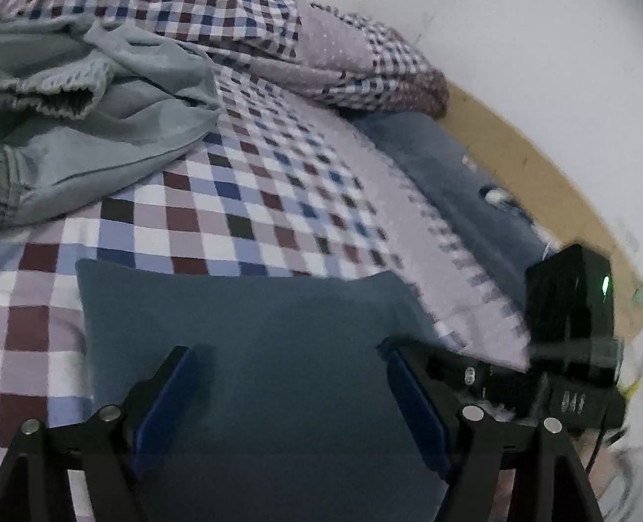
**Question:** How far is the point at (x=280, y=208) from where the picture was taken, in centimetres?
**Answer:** 30.0 cm

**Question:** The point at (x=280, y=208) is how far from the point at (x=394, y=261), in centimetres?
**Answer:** 18.1 cm

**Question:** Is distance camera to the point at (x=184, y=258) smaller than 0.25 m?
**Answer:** Yes

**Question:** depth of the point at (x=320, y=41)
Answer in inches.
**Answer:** 24.7 in

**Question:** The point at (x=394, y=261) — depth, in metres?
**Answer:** 0.402 m

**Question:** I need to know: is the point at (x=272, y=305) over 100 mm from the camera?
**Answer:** Yes

